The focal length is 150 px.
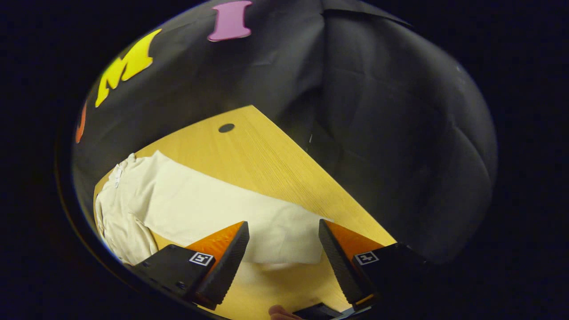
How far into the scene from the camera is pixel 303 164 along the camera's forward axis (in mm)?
291

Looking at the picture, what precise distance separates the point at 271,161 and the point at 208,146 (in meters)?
0.202

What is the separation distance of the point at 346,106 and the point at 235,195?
571 mm

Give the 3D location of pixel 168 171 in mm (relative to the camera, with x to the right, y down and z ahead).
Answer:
(-318, 23, 287)

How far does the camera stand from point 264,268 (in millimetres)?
146

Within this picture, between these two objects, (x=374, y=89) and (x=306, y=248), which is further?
(x=374, y=89)

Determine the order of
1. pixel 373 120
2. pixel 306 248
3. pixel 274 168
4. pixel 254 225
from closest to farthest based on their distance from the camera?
pixel 306 248 < pixel 254 225 < pixel 274 168 < pixel 373 120

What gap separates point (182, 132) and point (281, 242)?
1.819 ft

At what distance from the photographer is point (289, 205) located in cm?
22.0

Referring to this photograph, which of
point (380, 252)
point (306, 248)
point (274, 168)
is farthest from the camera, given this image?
point (274, 168)

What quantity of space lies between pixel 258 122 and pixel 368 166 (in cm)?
49.0

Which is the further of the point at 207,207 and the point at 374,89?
the point at 374,89

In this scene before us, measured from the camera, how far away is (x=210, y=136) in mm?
402

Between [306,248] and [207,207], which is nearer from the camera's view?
[306,248]

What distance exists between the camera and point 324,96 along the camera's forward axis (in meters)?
0.616

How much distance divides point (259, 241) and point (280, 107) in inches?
25.75

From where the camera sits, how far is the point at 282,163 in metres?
0.297

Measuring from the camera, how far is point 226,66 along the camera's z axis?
1.290 feet

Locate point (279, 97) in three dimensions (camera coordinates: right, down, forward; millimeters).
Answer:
(-30, -362, 611)

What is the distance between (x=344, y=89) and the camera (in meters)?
0.492

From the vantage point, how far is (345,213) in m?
0.201

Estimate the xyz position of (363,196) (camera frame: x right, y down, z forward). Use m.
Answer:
(0.386, 0.182, 0.617)

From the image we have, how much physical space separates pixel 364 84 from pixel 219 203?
0.618 m
